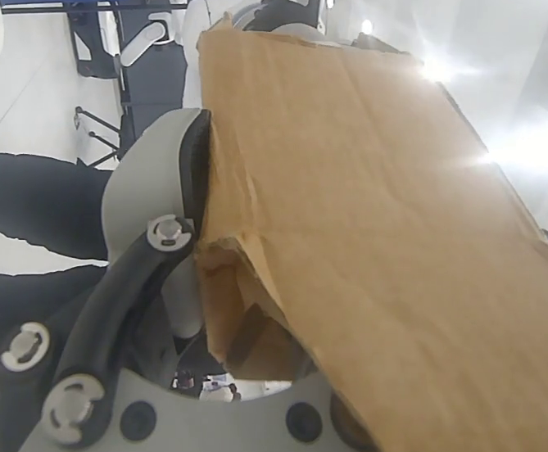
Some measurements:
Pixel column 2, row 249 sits 175 cm from the camera.
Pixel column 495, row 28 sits 478 cm from the camera.
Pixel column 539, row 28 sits 442 cm from the camera.
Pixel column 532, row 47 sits 455 cm from the camera.
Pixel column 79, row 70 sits 302 cm from the camera.
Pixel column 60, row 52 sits 255 cm from the camera.
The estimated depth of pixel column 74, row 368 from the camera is 7 cm.
